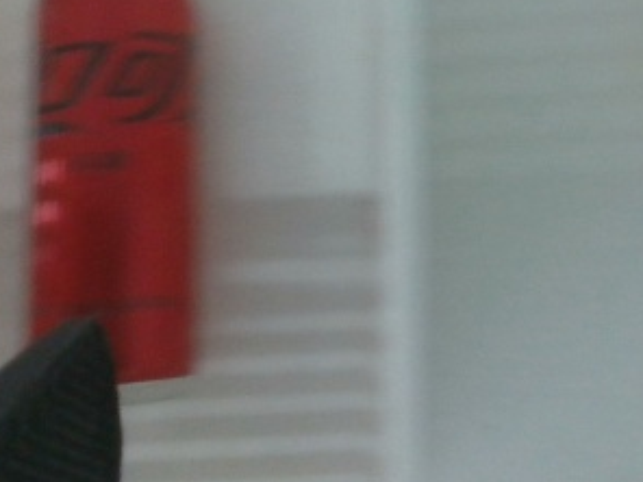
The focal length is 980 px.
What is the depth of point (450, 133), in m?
0.373
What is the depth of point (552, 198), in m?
0.369
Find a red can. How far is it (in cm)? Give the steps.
Location: (114, 161)
Edge pixels: (33, 172), (196, 172)
Apparent span = 196 - 33 = 163 px
Actual span: about 4.9 cm
Depth = focal length * actual span / apparent span = 980 * 4.9 / 163 = 29.5 cm
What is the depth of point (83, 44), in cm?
30.7
